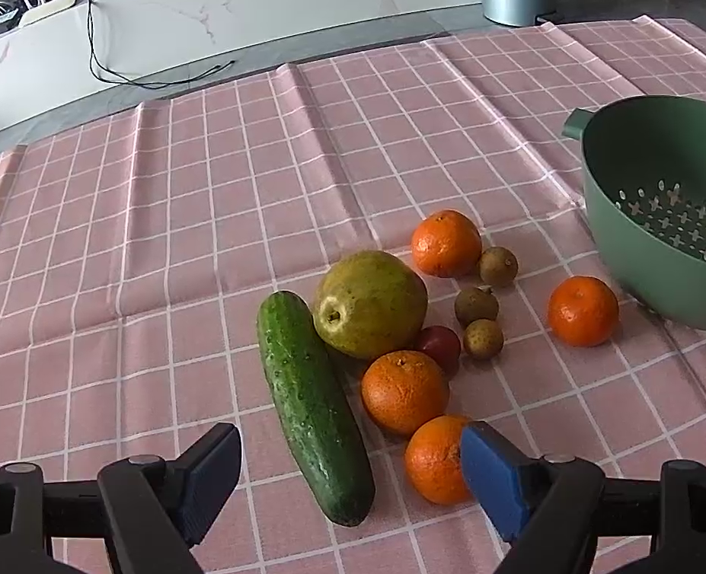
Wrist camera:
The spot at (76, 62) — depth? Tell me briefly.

Looks like 152.1 centimeters.

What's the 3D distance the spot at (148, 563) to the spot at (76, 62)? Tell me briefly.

Best guess: 183.0 centimeters.

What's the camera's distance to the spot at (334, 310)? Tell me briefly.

30.2 centimeters, roughly.

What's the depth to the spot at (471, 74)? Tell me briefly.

Somewhere near 57.0 centimeters.

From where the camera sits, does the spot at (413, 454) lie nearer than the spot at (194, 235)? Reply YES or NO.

YES

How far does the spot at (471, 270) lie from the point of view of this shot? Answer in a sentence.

That's 37.9 centimeters.

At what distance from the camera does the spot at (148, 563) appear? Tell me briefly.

Approximately 6.6 centimeters.

